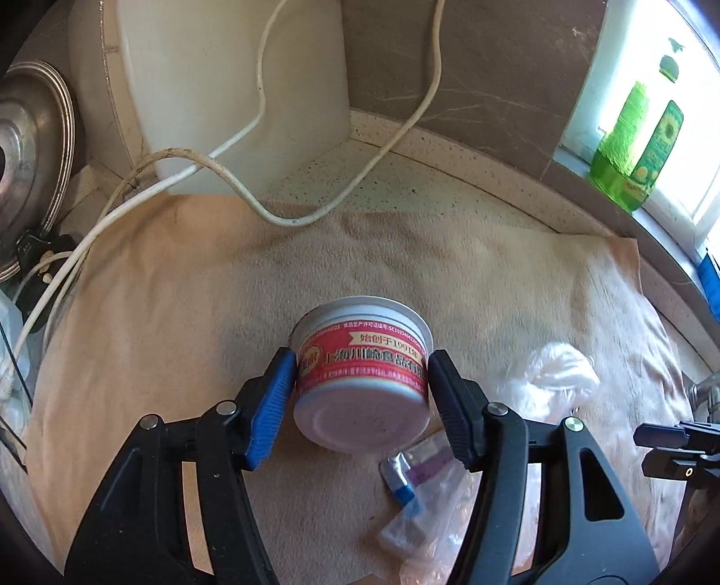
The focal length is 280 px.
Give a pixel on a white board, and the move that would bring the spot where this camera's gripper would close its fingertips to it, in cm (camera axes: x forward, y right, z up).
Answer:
(225, 90), offset (4.0, -11.5, 20.0)

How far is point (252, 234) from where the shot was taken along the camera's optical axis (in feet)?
0.68

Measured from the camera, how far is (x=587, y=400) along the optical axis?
125 millimetres

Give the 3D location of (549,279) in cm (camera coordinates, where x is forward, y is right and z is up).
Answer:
(22.4, 18.1, 0.6)

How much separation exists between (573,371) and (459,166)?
28.6 centimetres

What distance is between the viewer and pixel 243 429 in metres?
0.07

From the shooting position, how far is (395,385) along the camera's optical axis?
0.09 m

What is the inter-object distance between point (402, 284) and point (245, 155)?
18.5cm

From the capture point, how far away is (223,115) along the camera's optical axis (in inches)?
7.18

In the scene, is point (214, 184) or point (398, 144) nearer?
point (214, 184)

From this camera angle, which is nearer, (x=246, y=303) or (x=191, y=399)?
(x=191, y=399)

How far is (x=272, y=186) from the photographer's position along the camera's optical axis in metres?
0.28

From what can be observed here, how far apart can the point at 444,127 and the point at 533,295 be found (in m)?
0.24

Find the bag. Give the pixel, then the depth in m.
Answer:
(549,378), 0.123 m

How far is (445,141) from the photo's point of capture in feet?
1.01

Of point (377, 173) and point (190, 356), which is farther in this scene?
point (377, 173)

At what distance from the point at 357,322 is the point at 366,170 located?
6.32 inches

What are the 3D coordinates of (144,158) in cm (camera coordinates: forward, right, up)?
(15.0, -17.0, 10.0)

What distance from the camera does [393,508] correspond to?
11.5 cm
